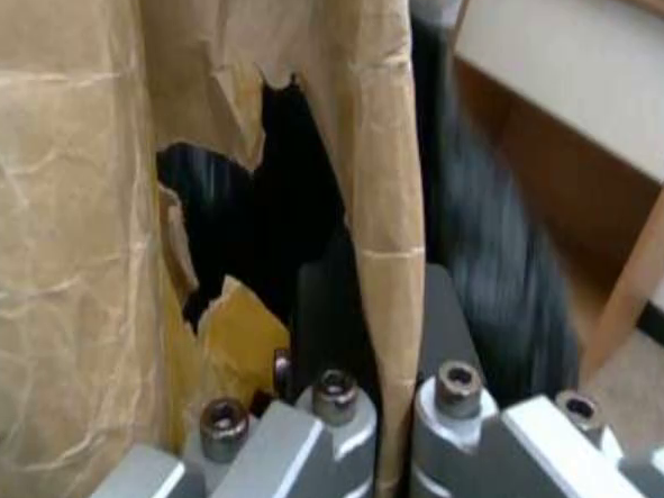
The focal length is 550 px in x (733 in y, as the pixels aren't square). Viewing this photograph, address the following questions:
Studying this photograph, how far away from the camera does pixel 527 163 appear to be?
1.203 metres

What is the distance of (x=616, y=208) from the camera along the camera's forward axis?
107.8cm

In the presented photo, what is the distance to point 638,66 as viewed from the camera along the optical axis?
0.779 m

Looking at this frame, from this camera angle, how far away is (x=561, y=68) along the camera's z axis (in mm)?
846

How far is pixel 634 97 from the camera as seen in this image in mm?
788

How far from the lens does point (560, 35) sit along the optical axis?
33.15 inches

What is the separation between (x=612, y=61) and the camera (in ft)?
2.621

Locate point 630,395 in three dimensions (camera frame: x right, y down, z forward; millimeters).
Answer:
(500, 184, 933)

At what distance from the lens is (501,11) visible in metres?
0.899

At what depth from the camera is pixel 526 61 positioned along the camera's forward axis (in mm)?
881
